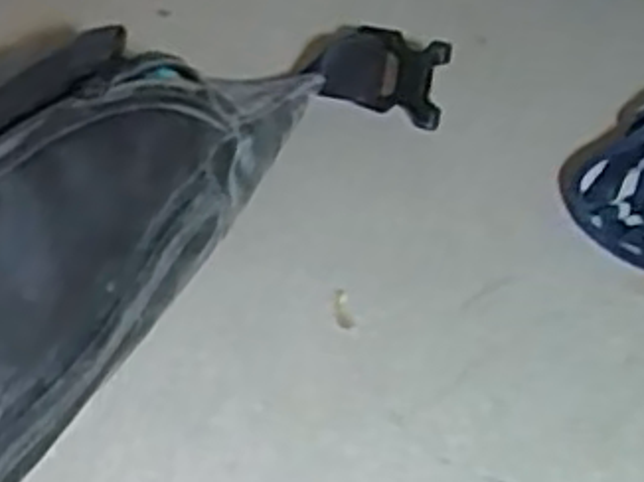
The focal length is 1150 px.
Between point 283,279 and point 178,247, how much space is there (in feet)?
0.226

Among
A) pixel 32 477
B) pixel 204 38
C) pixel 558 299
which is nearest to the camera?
pixel 32 477

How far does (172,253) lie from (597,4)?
0.390 m

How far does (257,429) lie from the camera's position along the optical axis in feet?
1.559

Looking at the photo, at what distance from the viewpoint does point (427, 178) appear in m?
0.607

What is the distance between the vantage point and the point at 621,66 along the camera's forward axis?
2.251ft

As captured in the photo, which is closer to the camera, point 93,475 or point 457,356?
point 93,475

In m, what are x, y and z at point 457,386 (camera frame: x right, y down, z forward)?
(0.059, 0.064, 0.502)

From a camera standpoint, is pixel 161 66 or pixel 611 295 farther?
pixel 611 295

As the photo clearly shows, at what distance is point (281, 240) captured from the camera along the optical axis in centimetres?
56.9

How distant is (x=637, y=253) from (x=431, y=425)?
15.8 centimetres

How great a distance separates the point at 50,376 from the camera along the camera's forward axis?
1.426 feet

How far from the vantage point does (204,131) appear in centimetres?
49.9

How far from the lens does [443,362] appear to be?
0.511 m

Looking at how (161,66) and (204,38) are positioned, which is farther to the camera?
(204,38)

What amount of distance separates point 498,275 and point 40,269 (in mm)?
226

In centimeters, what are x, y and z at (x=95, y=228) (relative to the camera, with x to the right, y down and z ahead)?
(-8.6, -0.5, 44.6)

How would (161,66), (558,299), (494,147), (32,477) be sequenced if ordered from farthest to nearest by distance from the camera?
(494,147) → (558,299) → (161,66) → (32,477)

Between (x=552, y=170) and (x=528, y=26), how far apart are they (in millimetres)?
162

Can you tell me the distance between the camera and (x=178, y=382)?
0.497 m

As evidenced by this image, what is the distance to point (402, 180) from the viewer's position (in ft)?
1.990

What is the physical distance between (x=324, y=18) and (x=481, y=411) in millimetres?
324

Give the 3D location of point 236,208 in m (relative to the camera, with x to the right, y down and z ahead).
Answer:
(-0.040, -0.015, 0.536)
